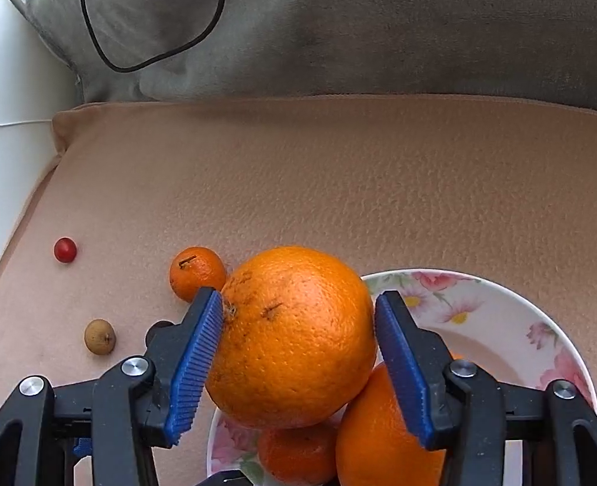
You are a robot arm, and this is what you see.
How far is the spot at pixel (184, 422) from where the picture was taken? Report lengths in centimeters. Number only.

7.5

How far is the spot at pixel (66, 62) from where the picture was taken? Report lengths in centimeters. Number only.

35.6

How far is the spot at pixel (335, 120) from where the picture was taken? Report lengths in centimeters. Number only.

25.2

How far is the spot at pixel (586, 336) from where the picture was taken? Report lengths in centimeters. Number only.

13.7

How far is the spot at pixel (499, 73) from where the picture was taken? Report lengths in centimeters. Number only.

17.9

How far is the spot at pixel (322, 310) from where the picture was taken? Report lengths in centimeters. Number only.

11.3

